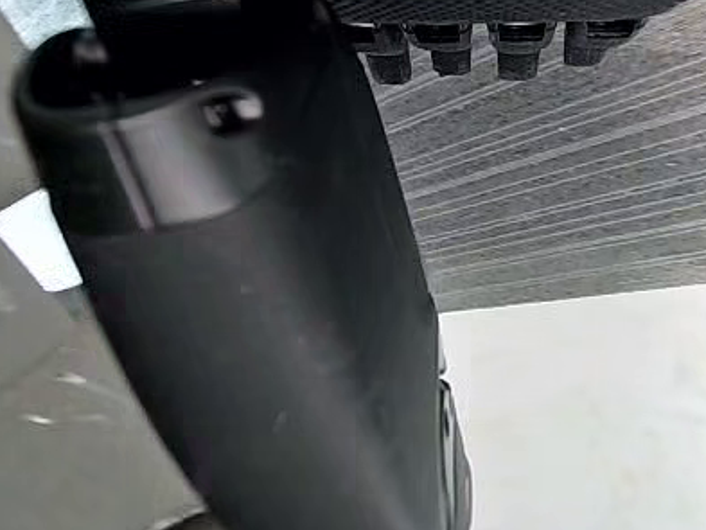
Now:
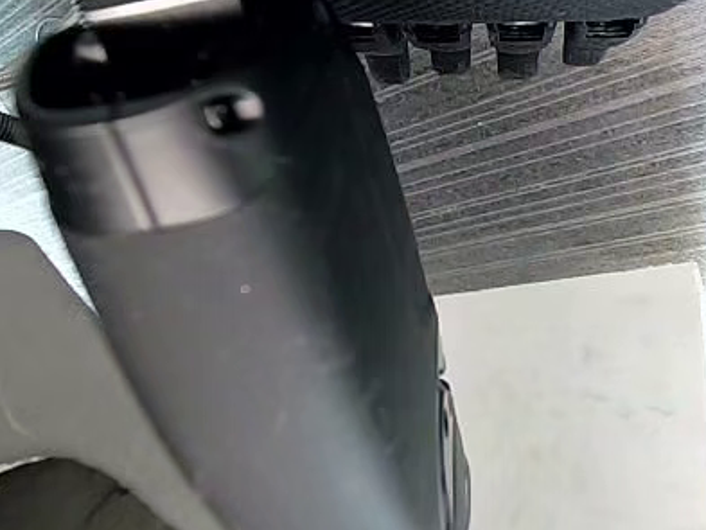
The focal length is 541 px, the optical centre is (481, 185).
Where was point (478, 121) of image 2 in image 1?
[560, 126]
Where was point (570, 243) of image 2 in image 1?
[656, 253]
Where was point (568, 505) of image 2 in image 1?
out of view
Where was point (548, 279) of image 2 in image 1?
[633, 289]
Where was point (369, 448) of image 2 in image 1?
on the gripper
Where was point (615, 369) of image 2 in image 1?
out of view
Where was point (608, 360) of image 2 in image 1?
out of view
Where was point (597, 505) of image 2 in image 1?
out of view
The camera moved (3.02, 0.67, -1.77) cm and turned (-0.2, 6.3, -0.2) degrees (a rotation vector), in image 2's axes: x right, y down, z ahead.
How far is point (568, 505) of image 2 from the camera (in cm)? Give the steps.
In image 1: out of view, so can't triangulate
Estimated depth ~ 52.1 cm
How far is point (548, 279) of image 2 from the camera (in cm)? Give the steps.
In image 1: (633, 289)
Lens distortion: small
Without the rotation = (633, 289) rotated by (0.2, -6.3, 0.2) degrees = (570, 285)
Disparity in x = 570 - 548 = 22 px
Pixels from centre = 570 - 481 = 89 px
Depth = (focal length * move right - pixels from centre * move ahead) / disparity = (541 * 3.02 - 89 * (-1.77)) / 22 = (1633.82 - (-157.53)) / 22 = 1791.35 / 22 = 81.4 cm
